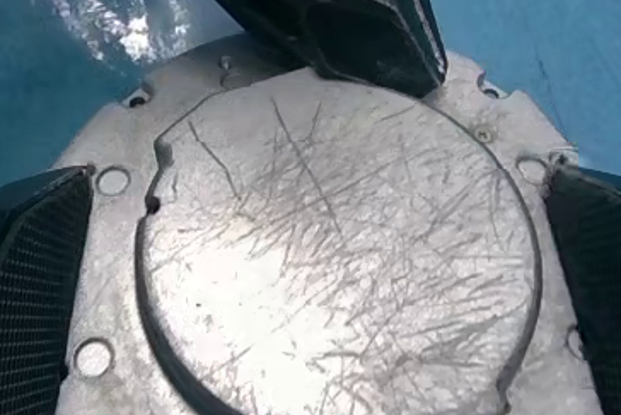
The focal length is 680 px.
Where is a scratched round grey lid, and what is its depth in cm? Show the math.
Pixel: (340, 258)
Edge pixels: (144, 230), (532, 322)
Apparent size = sqrt((532 - 144)^2 + (322 - 230)^2) = 399 px
True size ≈ 5.2 cm
Depth = focal length * true size / apparent size = 680 * 5.2 / 399 = 8.9 cm
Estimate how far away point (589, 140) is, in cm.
15.6
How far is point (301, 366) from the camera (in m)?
0.081
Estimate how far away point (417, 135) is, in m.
0.099
